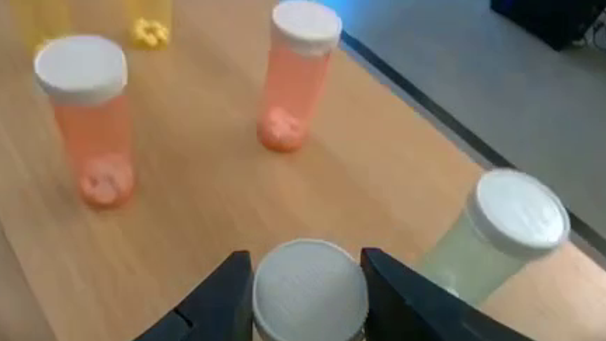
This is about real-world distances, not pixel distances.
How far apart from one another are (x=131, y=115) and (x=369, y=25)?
218.6cm

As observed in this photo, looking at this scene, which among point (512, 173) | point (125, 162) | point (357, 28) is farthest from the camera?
point (357, 28)

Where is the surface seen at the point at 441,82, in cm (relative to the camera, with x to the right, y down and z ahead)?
(59.7, -38.3, 205.8)

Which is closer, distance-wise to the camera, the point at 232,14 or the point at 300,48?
the point at 300,48

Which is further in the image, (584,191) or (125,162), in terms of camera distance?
(584,191)

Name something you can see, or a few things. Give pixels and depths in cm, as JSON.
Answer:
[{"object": "green bottle", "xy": [302, 324], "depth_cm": 8.9}]

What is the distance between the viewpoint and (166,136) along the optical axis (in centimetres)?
20.4

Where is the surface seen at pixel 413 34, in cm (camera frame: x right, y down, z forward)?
(52.4, -65.2, 227.0)

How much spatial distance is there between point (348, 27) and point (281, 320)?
7.380 ft

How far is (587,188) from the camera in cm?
178.2

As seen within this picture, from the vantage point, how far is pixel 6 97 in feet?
0.65

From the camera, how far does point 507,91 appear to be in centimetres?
210.0

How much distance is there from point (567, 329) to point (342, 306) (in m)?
0.13

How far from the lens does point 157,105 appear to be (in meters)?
0.22

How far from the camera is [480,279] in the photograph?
0.14 metres

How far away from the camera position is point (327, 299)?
92mm

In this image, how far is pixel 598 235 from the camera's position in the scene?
1.63m

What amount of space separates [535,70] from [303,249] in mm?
2463
